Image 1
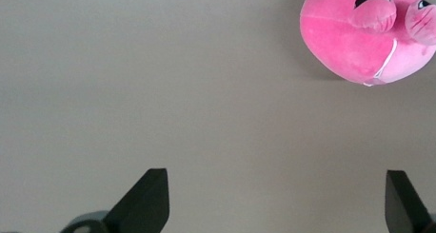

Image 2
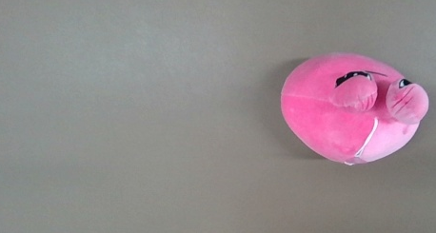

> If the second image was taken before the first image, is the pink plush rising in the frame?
yes
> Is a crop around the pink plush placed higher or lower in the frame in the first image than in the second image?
higher
